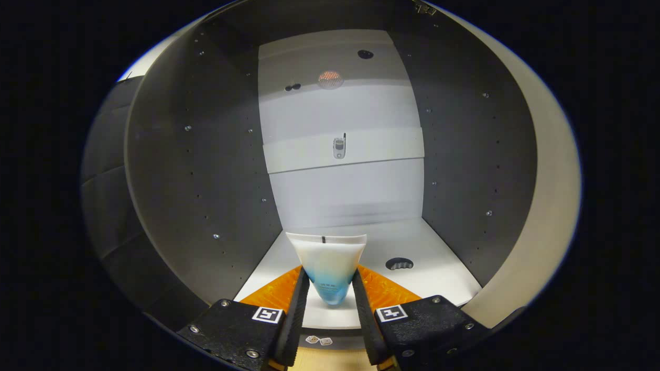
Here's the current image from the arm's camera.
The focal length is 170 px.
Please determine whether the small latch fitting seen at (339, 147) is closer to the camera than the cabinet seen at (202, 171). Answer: no
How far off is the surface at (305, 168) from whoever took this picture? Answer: 40.0 centimeters
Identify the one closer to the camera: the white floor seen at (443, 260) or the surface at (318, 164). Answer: the white floor seen at (443, 260)
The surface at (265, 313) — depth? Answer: 5.8 centimeters
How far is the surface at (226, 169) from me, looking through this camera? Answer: 25.1 centimeters
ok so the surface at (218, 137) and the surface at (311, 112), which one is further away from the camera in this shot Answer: the surface at (311, 112)
